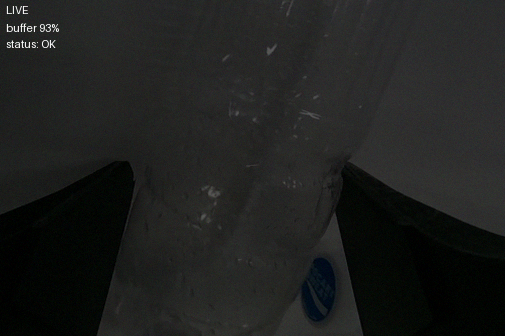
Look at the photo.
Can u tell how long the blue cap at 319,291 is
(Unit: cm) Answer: 2.7
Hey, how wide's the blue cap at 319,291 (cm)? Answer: 1.5
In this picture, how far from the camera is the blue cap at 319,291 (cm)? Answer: 15.9
